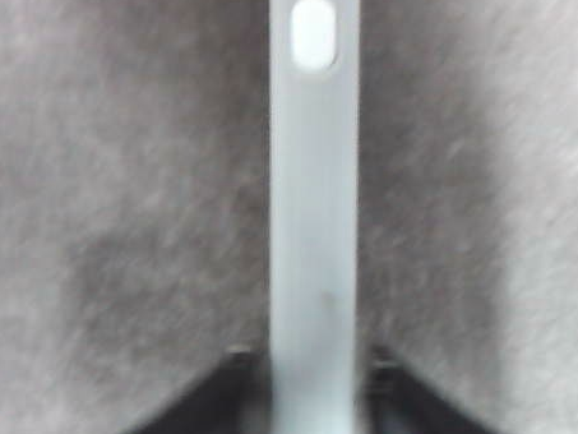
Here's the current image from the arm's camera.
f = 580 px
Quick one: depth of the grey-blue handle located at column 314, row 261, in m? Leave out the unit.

0.120

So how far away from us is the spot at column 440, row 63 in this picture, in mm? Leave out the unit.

144

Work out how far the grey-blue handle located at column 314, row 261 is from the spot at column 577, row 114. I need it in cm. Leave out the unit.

8.0

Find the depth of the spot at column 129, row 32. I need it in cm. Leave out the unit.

14.0

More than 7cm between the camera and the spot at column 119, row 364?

yes

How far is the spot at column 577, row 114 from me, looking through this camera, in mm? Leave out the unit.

146

